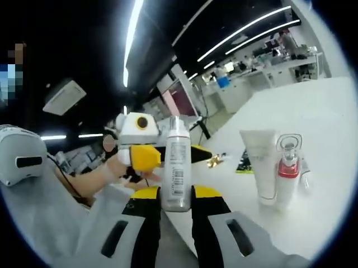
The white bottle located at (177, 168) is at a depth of 0.111m.
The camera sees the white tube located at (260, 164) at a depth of 0.147m.
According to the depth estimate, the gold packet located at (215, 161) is 0.444m from the camera.
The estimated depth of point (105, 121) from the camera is 3.677m.
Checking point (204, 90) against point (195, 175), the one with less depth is point (195, 175).
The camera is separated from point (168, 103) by 0.834m.
